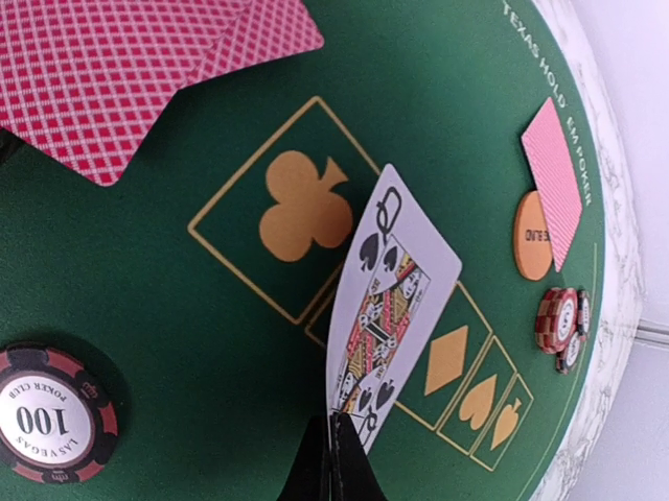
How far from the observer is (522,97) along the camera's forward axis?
166 mm

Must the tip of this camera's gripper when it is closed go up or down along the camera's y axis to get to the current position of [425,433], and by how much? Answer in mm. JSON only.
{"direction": "down", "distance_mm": 30}

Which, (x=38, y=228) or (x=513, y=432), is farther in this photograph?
(x=513, y=432)

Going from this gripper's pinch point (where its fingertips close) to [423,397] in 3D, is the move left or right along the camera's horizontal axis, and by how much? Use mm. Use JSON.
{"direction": "right", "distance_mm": 39}

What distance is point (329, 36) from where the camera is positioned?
0.104 meters

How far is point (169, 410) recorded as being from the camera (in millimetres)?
85

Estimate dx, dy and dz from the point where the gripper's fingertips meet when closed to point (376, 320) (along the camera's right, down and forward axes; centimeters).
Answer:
(1.5, -2.8, 1.9)

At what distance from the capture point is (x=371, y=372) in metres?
0.116

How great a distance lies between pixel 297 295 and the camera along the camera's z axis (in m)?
0.104

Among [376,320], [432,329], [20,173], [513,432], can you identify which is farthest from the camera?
[513,432]

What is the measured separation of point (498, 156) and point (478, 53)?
0.167 ft

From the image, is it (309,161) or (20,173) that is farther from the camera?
(309,161)

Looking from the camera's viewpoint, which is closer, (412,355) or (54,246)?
(54,246)

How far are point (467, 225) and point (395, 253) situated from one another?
0.047 metres

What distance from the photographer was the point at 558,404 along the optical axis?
0.230 meters

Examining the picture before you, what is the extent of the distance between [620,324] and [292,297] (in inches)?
18.04

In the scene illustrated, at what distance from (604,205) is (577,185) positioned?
9.3 centimetres

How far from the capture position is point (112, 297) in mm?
77

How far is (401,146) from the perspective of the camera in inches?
4.76

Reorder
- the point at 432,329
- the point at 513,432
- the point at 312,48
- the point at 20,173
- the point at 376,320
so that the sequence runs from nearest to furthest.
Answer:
the point at 20,173, the point at 312,48, the point at 376,320, the point at 432,329, the point at 513,432

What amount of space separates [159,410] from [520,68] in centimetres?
22.8

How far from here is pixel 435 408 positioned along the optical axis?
0.464ft

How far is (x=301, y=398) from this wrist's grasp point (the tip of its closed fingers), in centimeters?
1.6

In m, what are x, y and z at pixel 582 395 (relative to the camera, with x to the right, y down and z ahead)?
(0.256, 0.147, 0.275)

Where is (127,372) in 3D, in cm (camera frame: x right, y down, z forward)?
(-5.1, 3.2, 7.9)

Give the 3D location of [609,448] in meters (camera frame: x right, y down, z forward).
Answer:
(0.459, 0.324, 0.391)

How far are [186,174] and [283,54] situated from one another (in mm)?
40
